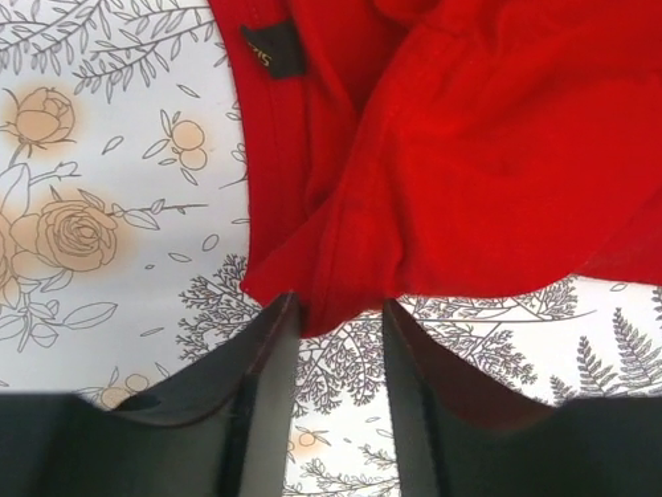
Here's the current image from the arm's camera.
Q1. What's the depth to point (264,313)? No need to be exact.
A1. About 5in.

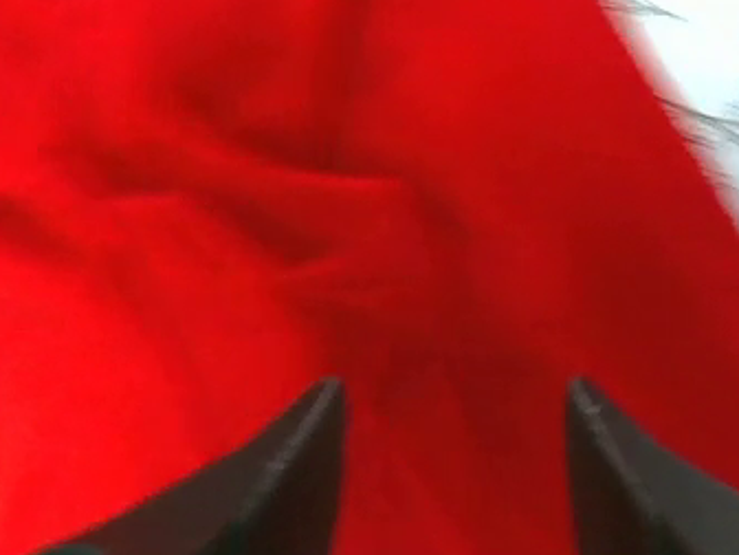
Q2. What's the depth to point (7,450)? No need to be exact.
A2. About 9in.

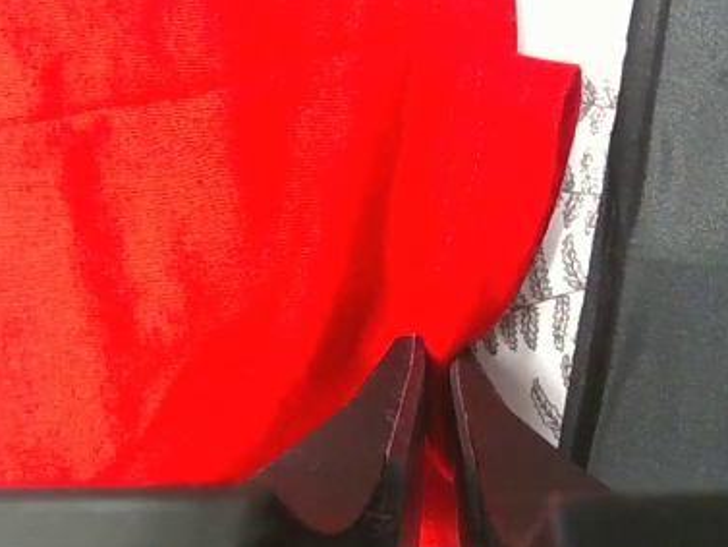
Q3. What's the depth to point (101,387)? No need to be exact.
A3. About 7in.

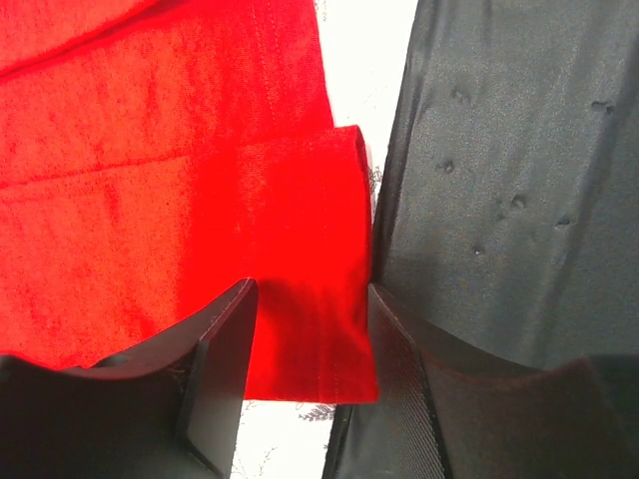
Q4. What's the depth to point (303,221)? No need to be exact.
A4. About 6in.

